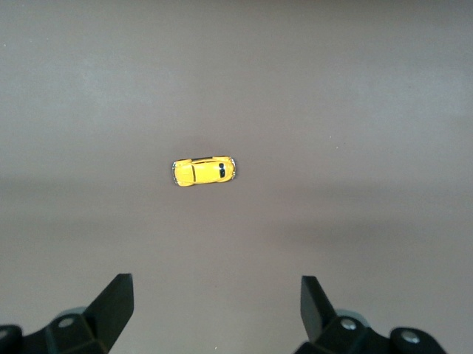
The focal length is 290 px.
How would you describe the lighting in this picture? The lighting is soft and somewhat dim, with faint shadows and a slight sheen on the grey surface.
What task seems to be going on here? The gripper appears to be positioned above a small toy on a flat surface, possibly getting ready to pick it up.
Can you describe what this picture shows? A small yellow toy car sits on a plain grey surface, with two black gripper fingers visible at the bottom of the view.
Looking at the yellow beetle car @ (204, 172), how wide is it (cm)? 4.3
